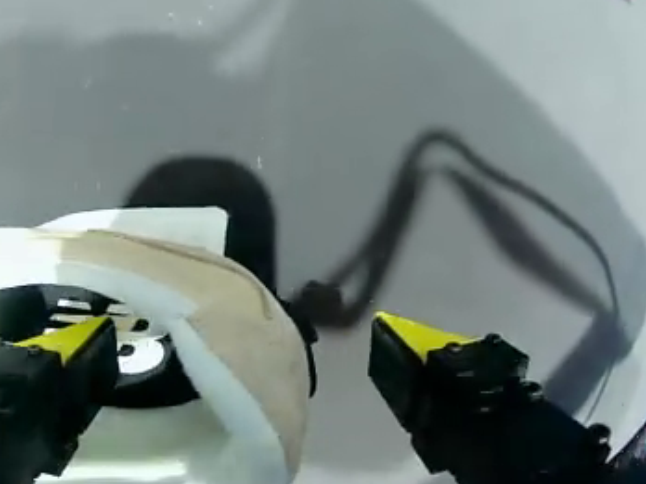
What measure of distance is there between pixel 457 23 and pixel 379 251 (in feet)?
0.473

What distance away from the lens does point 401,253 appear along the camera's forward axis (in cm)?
20.7

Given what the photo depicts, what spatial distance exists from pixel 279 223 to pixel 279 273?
2.4cm

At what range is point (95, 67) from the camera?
5.59 inches

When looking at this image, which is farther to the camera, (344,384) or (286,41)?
(344,384)

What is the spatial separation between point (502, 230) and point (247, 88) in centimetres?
17.4

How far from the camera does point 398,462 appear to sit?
9.19 inches

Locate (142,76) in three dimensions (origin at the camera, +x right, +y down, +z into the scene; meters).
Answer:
(-0.079, -0.073, 0.150)

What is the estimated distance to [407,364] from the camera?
0.306 feet

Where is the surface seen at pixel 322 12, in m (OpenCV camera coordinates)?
(0.004, -0.114, 0.174)

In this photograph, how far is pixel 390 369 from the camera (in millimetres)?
104

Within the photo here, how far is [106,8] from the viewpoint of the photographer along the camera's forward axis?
0.453 ft

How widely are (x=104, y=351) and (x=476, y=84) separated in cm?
23.0

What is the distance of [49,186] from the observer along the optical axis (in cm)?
14.3

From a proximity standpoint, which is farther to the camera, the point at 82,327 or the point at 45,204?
the point at 45,204

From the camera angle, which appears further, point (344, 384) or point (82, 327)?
point (344, 384)

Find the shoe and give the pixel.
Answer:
(197, 293)

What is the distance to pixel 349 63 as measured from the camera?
0.183 metres
